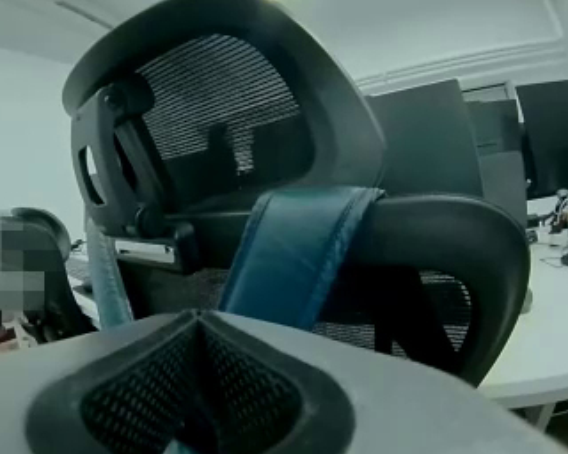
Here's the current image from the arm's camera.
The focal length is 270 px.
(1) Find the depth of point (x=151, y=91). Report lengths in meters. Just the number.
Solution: 0.179
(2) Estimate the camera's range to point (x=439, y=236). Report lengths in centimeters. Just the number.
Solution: 14.7
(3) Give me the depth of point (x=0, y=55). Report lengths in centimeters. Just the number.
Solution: 105.1
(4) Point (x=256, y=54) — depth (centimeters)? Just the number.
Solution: 16.1
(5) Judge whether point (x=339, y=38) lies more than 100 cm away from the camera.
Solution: Yes
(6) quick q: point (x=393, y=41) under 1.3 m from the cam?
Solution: No
